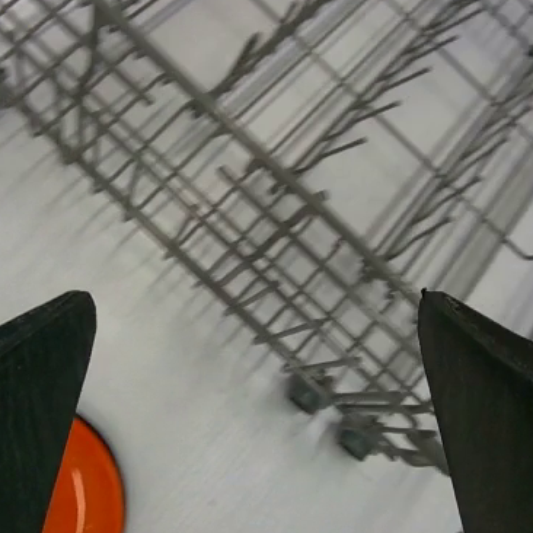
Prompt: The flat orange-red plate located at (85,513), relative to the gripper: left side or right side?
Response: Left.

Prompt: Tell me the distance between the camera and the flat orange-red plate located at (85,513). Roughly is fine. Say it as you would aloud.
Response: Thirty-seven centimetres.

